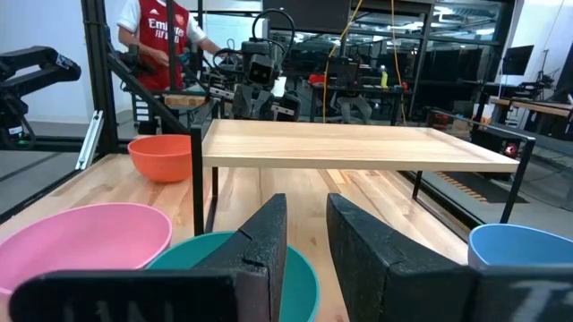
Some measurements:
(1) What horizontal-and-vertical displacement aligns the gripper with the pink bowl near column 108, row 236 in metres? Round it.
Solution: left by 0.22 m; down by 0.15 m
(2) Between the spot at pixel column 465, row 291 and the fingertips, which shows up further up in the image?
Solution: the fingertips
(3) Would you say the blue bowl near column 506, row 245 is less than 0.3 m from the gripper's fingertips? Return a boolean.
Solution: true
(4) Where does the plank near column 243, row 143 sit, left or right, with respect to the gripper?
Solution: left
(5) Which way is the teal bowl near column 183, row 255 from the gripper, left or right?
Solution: left
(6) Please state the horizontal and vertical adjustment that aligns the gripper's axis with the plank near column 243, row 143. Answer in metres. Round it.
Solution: left by 0.06 m; down by 0.05 m
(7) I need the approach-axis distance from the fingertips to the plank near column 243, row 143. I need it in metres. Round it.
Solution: 0.25 m
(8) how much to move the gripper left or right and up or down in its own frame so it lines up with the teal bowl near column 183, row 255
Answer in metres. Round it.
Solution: left by 0.10 m; down by 0.12 m
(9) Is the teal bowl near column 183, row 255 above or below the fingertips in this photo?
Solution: below
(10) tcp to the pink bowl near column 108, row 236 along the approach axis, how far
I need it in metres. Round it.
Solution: 0.20 m
